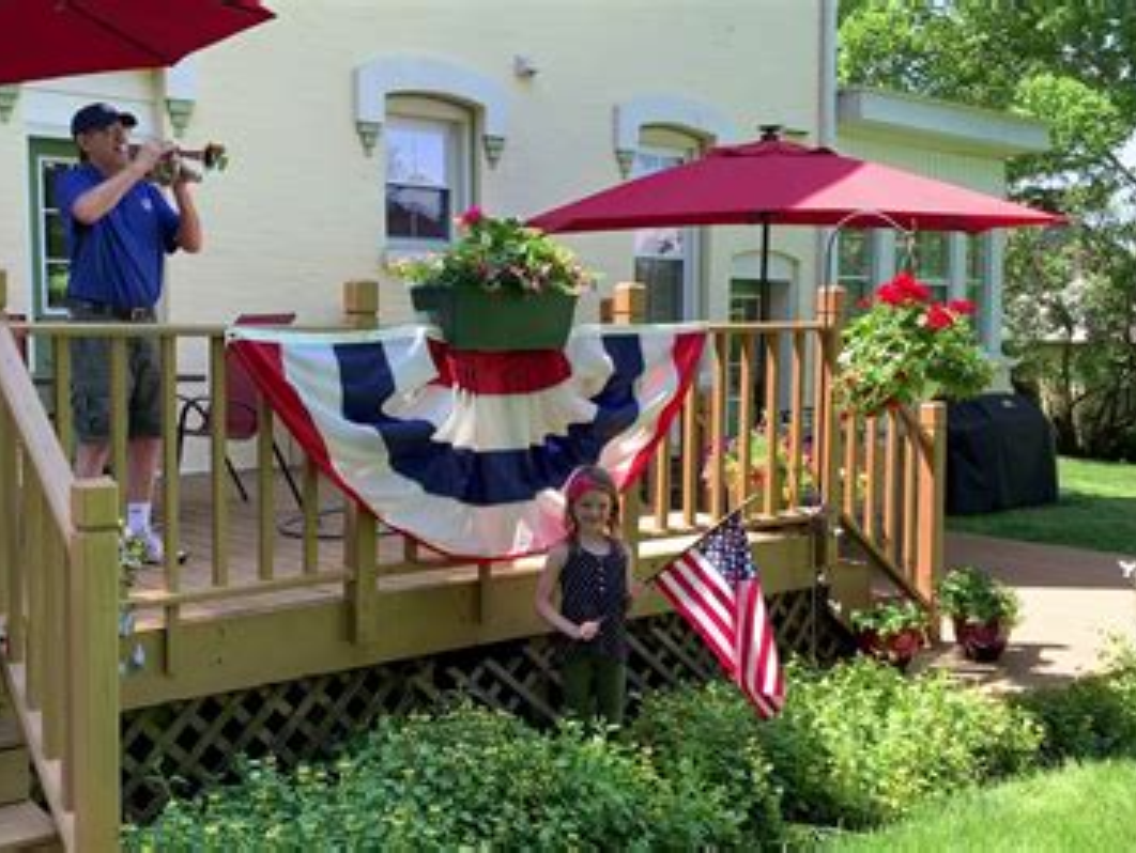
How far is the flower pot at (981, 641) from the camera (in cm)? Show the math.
Endpoints: (953, 631), (1010, 631)
Physical span ≈ 25.1 cm
Span in the image = 1010 − 953 = 57 px
Focal length ≈ 1430 px
Depth = focal length × physical span / span in the image = 1430 × 25.1 / 57 = 629.7 cm
